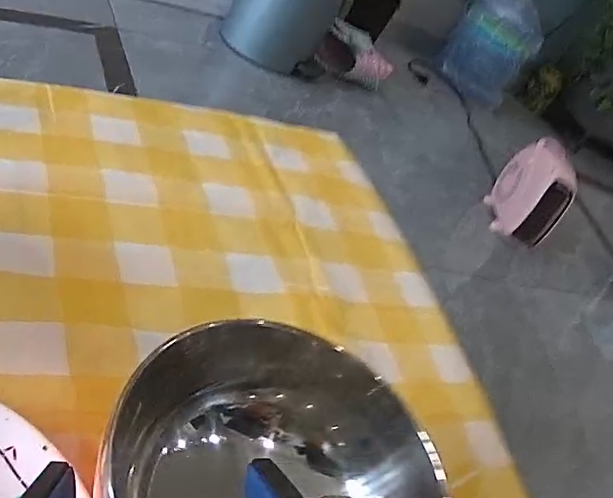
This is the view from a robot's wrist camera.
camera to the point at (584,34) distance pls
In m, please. About 2.37 meters from the camera.
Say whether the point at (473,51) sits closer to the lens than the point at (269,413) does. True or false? False
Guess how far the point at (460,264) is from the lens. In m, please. I'd estimate 1.35 meters.
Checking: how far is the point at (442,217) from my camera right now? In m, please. Estimated at 1.45 meters.
